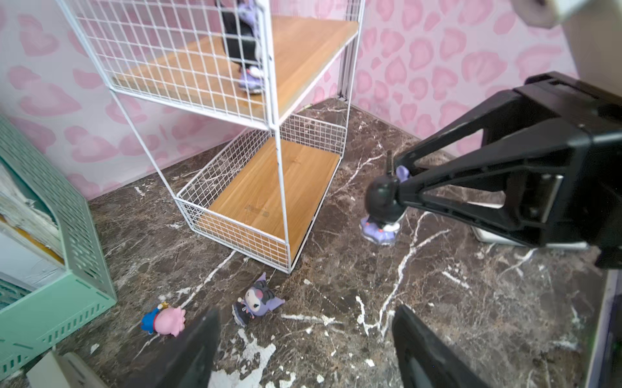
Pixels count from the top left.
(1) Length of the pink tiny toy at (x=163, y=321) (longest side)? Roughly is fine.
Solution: 0.05 meters
